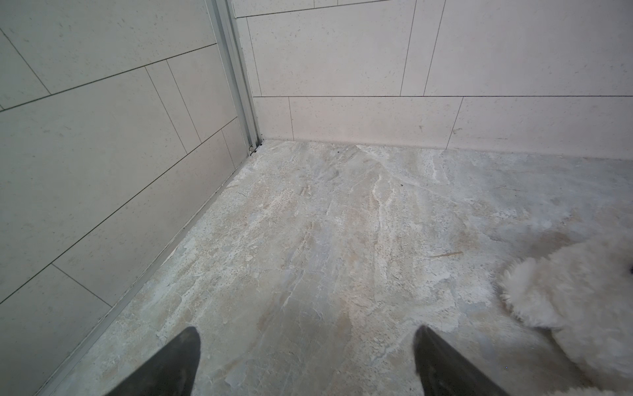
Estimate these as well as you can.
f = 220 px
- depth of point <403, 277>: 226 mm
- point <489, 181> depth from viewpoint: 315 mm
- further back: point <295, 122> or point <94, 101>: Point <295, 122>
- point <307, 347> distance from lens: 190 mm
